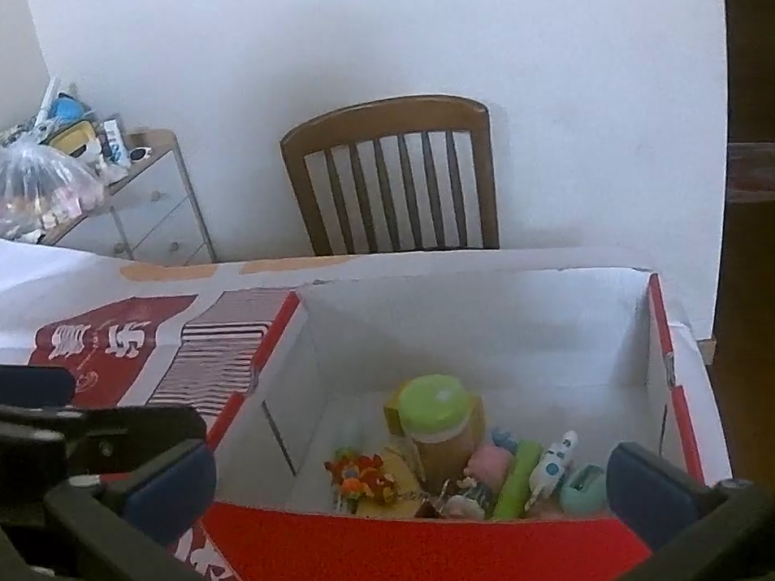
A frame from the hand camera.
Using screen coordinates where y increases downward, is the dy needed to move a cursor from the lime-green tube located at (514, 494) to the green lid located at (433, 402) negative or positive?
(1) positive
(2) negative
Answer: 2
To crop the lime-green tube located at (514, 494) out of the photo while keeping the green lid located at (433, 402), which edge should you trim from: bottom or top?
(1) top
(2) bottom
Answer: 2
